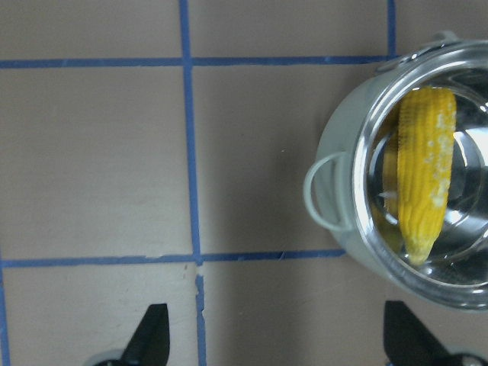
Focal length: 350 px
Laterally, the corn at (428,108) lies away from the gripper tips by 6.4 in right.
